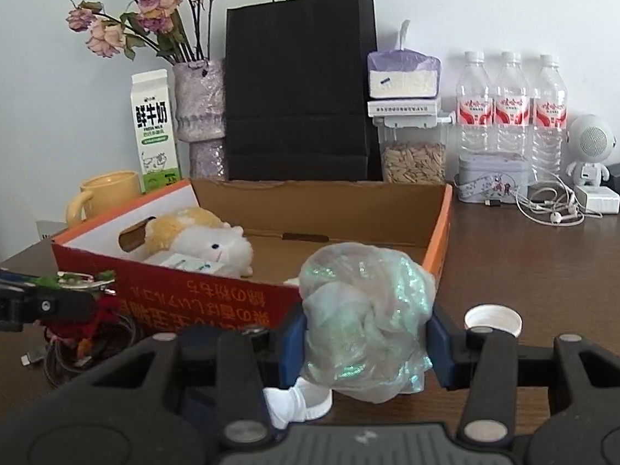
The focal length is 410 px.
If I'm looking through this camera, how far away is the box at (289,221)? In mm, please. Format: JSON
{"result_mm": 475}

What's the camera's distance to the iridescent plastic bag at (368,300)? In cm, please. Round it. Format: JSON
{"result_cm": 12}

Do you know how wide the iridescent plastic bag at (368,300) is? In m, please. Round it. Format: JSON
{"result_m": 0.04}

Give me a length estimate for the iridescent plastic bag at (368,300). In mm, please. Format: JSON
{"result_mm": 50}

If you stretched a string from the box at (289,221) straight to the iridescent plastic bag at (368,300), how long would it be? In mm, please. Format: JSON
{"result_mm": 363}

